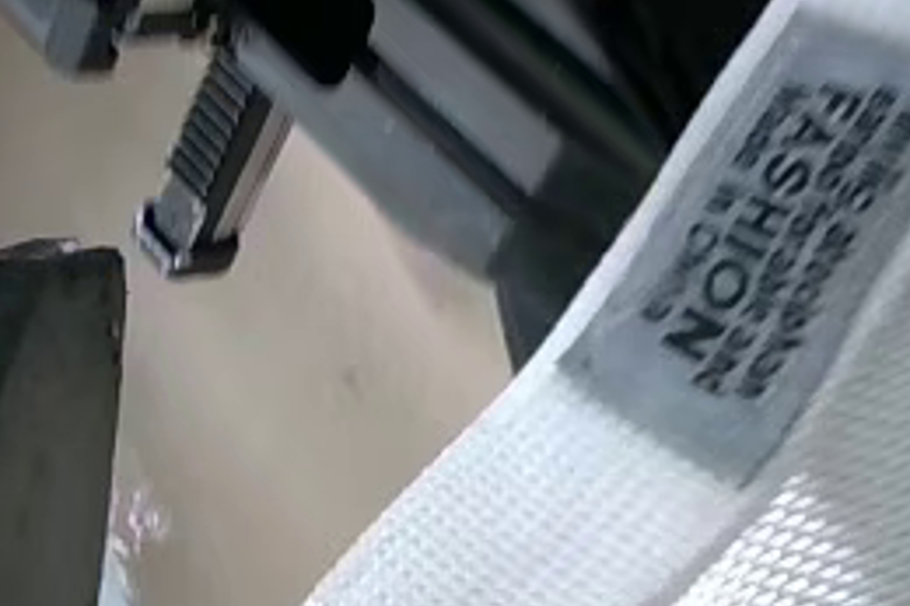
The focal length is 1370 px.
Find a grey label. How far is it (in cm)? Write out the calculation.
Pixel: (708, 348)
Edges: (649, 434), (909, 47)
Size in the image = sqrt((909 - 649)**2 + (434 - 47)**2) = 466 px
Real size ~ 3.5 cm
Distance = focal length * real size / size in the image = 1370 * 3.5 / 466 = 10.3 cm
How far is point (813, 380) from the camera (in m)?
0.10
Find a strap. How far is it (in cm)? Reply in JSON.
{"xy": [631, 453], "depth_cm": 9.5}
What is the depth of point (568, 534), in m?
0.10
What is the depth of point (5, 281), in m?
0.08
